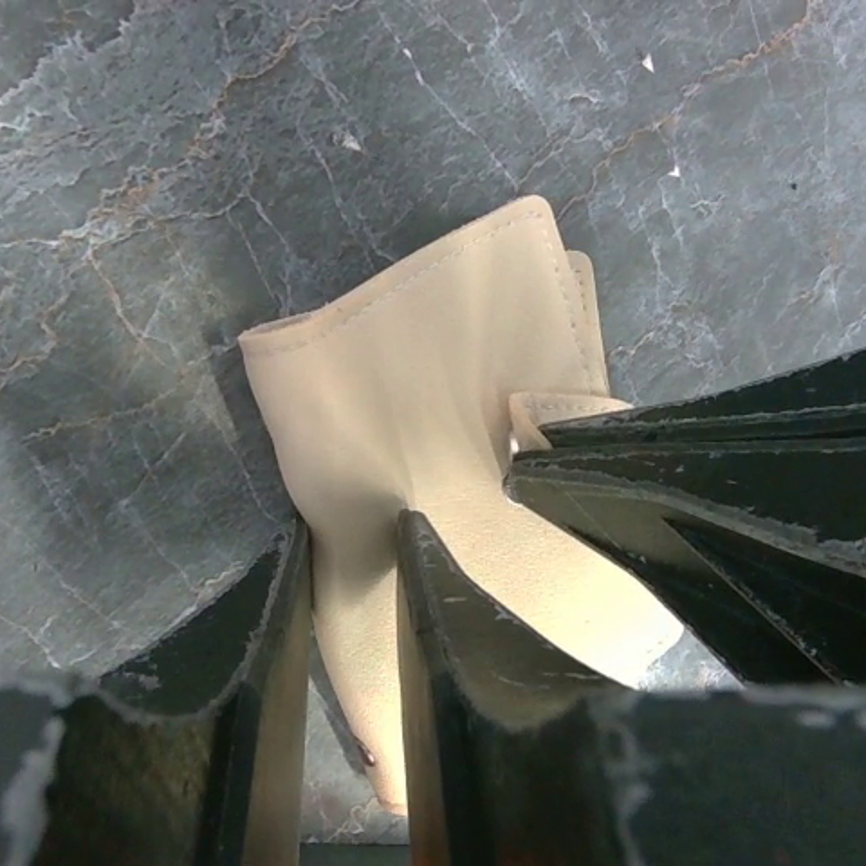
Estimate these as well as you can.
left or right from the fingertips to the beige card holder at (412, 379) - right
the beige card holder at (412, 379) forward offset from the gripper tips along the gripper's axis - 1.7 centimeters
